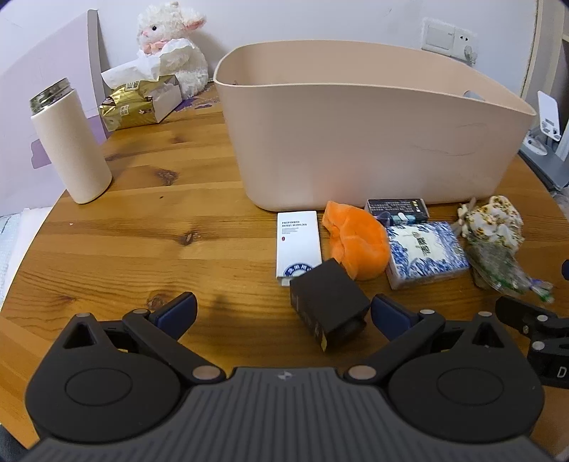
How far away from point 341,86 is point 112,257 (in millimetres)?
236

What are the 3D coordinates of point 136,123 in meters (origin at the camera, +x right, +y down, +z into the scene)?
(-0.270, -0.197, 0.398)

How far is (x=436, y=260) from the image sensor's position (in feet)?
0.556

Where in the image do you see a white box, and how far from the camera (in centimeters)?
(297, 245), 19.4 centimeters

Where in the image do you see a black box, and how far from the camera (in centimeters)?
(327, 302), 14.6 centimeters

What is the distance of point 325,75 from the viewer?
0.997 ft

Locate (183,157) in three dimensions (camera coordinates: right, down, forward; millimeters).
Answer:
(-130, -96, 313)

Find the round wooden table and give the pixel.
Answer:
(142, 231)

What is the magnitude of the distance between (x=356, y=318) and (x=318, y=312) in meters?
0.022

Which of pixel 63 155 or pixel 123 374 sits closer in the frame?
pixel 123 374

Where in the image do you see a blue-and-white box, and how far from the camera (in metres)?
[425,254], 0.173 metres

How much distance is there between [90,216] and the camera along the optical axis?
253mm

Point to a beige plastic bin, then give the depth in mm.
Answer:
(355,141), 166 mm

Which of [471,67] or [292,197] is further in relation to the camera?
[471,67]

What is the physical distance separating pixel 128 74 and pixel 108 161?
18.5 centimetres

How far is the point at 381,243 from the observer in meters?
0.179

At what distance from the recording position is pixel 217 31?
46.4 centimetres

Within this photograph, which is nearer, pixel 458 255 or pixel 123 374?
pixel 123 374

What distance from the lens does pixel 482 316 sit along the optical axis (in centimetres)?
7.8

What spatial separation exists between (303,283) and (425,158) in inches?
5.17

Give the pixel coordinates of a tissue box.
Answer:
[142, 99]

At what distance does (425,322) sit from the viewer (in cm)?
8.4

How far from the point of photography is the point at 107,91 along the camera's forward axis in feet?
1.666
